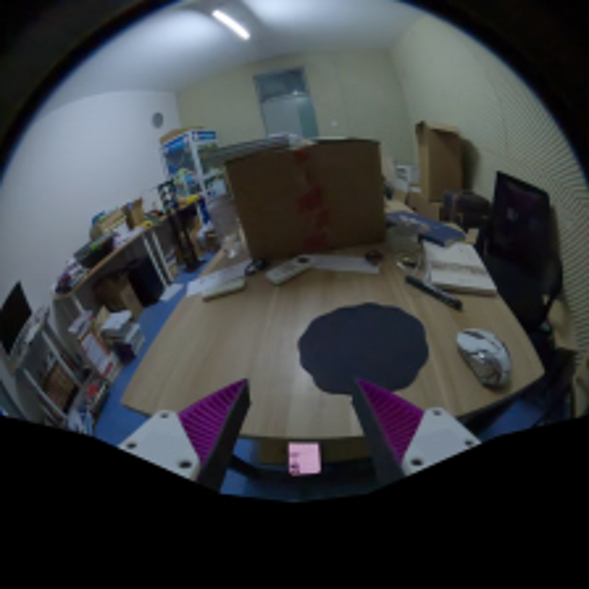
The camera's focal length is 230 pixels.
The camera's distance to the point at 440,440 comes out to 0.065 m.
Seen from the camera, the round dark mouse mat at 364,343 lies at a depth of 0.358 m.
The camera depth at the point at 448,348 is 0.305 m.
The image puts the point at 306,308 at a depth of 0.462 m.
